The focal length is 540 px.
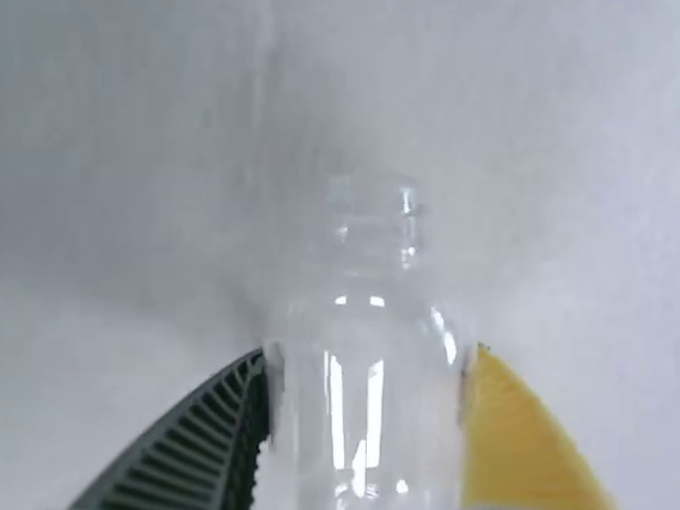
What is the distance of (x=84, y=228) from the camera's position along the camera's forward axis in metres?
0.116

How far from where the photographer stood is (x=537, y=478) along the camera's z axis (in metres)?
0.089

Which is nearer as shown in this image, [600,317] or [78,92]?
[78,92]

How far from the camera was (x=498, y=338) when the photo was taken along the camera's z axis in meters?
0.139

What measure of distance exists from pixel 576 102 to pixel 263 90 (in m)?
0.070

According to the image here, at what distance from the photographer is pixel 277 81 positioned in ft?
0.368

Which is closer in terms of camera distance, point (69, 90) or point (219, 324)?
point (69, 90)

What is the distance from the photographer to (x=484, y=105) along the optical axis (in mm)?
119

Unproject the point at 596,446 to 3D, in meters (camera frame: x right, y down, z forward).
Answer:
(0.071, 0.053, 0.153)

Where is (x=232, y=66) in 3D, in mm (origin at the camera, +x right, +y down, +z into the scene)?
(-22, -39, 110)

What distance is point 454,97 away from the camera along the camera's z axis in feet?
0.387

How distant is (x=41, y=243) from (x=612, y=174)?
5.12 inches

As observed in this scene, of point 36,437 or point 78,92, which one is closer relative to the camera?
point 78,92

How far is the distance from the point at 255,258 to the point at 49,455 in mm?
71

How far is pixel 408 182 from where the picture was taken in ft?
0.403

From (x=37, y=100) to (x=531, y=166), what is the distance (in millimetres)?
107

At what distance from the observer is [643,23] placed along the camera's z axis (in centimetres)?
11.8
